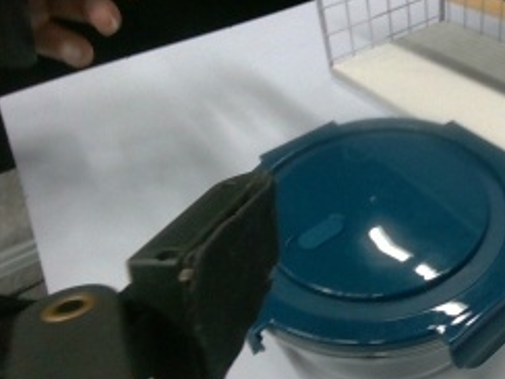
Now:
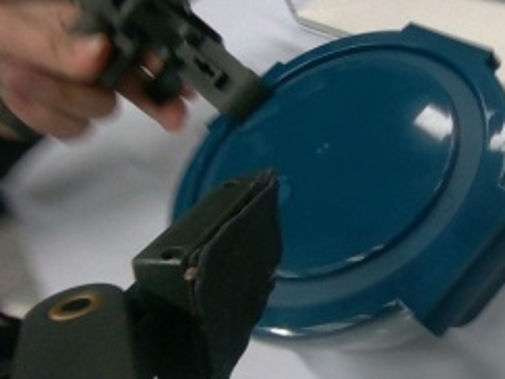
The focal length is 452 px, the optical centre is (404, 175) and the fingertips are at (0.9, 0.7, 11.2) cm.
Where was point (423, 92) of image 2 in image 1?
[460, 176]
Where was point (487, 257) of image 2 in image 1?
out of view
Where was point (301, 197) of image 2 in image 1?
[350, 232]
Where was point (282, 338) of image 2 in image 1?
[307, 341]
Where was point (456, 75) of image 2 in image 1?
[488, 170]
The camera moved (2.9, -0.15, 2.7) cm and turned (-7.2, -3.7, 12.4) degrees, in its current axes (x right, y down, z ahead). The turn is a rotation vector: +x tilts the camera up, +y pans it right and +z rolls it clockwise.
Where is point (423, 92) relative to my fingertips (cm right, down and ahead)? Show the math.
Same point in image 1: (460, 176)
Lens distortion: small
With the camera's turn undone = (460, 176) rotated by (7.2, 3.7, -12.4) degrees = (483, 104)
Shift in x = 483 - 423 = 60 px
Pixels from centre = 483 - 404 = 79 px
Depth = (focal length * move right - pixels from centre * move ahead) / shift = (452 * 2.9 - 79 * 2.7) / 60 = (1310.8 - 213.3) / 60 = 1097.5 / 60 = 18.3 cm
Right of the camera = (x - centre x) * depth / focal length = (423 - 404) * 18.3 / 452 = 0.8 cm
Down from the camera = (y - centre y) * depth / focal length = (92 - 175) * 18.3 / 452 = -3.4 cm
Offset = (right, down, depth) - fingertips = (0.8, -3.4, 18.3) - (0.9, 0.7, 11.2) = (-0.1, -4.1, 7.1) cm
Would closing now pinch that exact spot? no
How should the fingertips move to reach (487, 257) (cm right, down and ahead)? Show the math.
Same point in image 1: out of view, so can't triangulate
Depth by eye: about 14.2 cm
Right of the camera = (x - centre x) * depth / focal length = (487 - 404) * 14.2 / 452 = 2.6 cm
Down from the camera = (y - centre y) * depth / focal length = (257 - 175) * 14.2 / 452 = 2.6 cm
Offset = (right, down, depth) - fingertips = (2.6, 2.6, 14.2) - (0.9, 0.7, 11.2) = (1.7, 1.9, 3.0) cm
Would closing now pinch that exact spot? no
